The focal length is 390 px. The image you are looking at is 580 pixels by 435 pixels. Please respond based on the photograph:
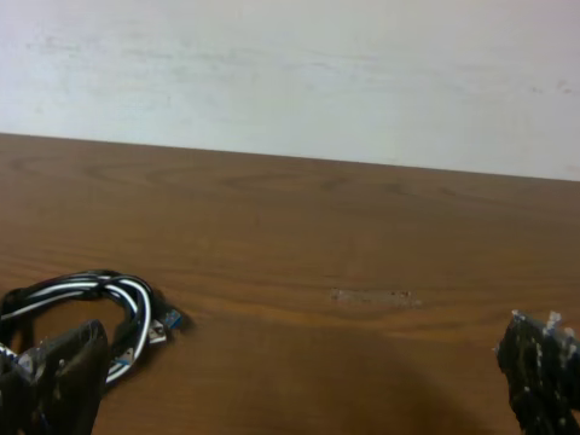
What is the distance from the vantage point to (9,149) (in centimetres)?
59.8

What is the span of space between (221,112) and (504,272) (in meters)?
0.439

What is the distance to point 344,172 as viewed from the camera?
1.901ft

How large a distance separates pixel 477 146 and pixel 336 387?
456 mm

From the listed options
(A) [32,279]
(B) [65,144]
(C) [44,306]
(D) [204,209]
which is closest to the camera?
(C) [44,306]

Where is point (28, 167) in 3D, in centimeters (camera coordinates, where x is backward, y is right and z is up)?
(-54.9, -36.5, 7.0)

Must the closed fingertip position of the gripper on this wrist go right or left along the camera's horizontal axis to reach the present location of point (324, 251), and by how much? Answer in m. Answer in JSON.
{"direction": "right", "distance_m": 0.035}

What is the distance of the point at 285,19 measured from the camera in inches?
20.66

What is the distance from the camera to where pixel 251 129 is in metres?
0.607

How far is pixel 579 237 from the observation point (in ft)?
1.483

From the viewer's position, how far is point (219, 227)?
442 millimetres

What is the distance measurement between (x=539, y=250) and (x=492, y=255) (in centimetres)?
5.9

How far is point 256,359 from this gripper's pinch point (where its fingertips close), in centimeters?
21.4

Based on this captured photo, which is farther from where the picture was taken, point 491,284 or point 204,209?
point 204,209

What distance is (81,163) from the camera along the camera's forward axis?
56.8 centimetres

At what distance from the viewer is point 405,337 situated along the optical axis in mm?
316

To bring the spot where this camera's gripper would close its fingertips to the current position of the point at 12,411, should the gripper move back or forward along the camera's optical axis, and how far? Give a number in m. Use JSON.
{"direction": "back", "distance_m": 0.030}

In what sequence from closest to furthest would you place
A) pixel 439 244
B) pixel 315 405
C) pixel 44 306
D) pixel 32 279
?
pixel 315 405
pixel 44 306
pixel 32 279
pixel 439 244

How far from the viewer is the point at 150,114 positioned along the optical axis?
61.2cm

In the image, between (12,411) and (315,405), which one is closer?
(12,411)

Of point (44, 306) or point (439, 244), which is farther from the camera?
point (439, 244)

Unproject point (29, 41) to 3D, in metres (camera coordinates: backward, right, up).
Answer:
(-0.576, -0.382, 0.258)

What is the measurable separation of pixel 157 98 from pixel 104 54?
9.3cm

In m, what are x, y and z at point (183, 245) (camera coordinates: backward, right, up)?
(-0.411, -0.111, -0.030)

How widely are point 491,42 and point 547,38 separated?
0.233ft

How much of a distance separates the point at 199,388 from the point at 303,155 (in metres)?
0.418

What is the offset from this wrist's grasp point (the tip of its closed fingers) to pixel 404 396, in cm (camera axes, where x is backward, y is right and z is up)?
(-17.7, 7.8, -9.1)
